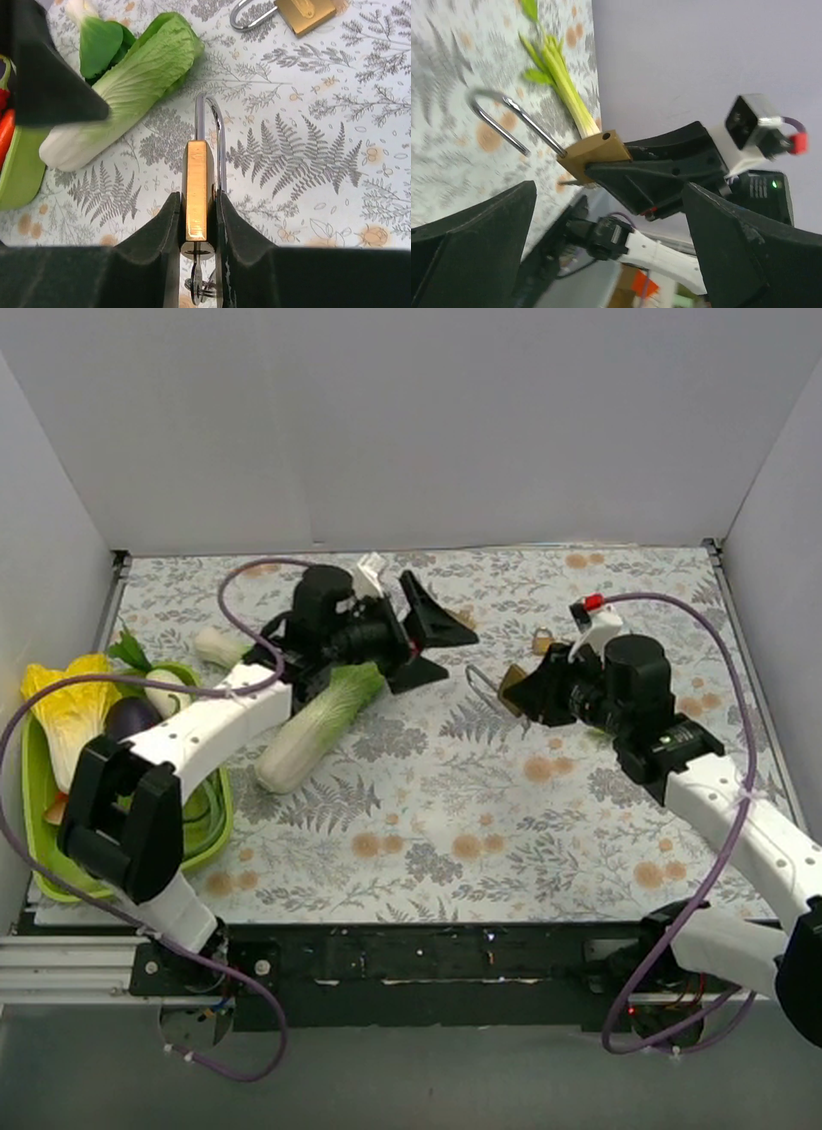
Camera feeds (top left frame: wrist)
Find the distance between the leafy cabbage seen at (135, 76) and the camera. Use mm.
Answer: about 363 mm
distance from camera to the green tray seen at (8, 174)? Use mm.
Answer: about 426 mm
Quick one: depth of the floral tablecloth seen at (315, 167)? Use mm.
Answer: about 303 mm
